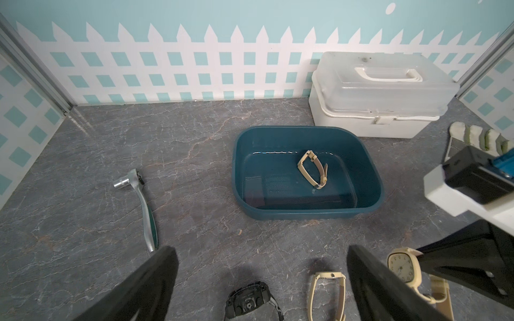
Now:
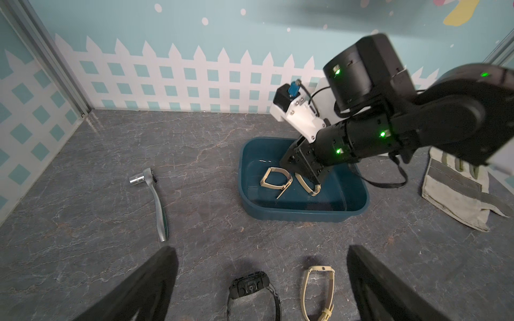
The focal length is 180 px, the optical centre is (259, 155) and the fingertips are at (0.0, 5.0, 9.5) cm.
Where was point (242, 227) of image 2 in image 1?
[240, 229]
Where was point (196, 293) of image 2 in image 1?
[190, 308]
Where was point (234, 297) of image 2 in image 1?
[230, 316]
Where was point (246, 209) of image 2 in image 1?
[243, 208]
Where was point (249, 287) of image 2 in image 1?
[247, 304]
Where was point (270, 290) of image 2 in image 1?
[272, 305]
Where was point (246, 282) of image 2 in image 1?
[244, 299]
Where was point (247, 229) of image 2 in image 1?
[245, 231]
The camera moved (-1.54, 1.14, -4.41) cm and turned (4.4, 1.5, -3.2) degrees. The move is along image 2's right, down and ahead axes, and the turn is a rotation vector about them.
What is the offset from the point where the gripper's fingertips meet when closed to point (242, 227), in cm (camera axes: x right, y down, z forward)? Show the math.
Same point in image 1: (240, 229)
Lens distortion: small
Corrected for the turn = (240, 229) rotated by (-4.4, -1.5, 3.2) degrees = (230, 245)
Shift in y = 245 − 227 = 18 px
Pixels from centre = 245 − 155 = 90 px
Depth = (focal length × move down − pixels from centre × move ahead) ÷ shift = (180 × 1.14 − 90 × (-4.41)) ÷ 18 = (205.2 − (-396.9)) ÷ 18 = 602.1 ÷ 18 = 33.5 cm
Right of the camera ≈ -3.1 cm
Down from the camera ≈ 12.6 cm
From the fingertips = (right, down, depth) − fingertips = (-3.1, 12.6, 33.5) − (0.0, 5.0, 9.5) = (-3.1, 7.6, 24.0) cm
Between the fingers? no
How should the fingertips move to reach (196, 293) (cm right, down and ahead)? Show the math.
Same point in image 1: (190, 308)
Lens distortion: small
Corrected for the turn = (190, 308) rotated by (-4.4, -1.5, 3.2) degrees = (170, 331)
Shift in y = 331 − 293 = 38 px
Pixels from centre = 331 − 155 = 176 px
Depth = (focal length × move down − pixels from centre × move ahead) ÷ shift = (180 × 1.14 − 176 × (-4.41)) ÷ 38 = (205.2 − (-776.16)) ÷ 38 = 981.36 ÷ 38 = 25.8 cm
Right of the camera ≈ -9.1 cm
Down from the camera ≈ 18.7 cm
From the fingertips = (right, down, depth) − fingertips = (-9.1, 18.7, 25.8) − (0.0, 5.0, 9.5) = (-9.1, 13.7, 16.3) cm
Between the fingers? no
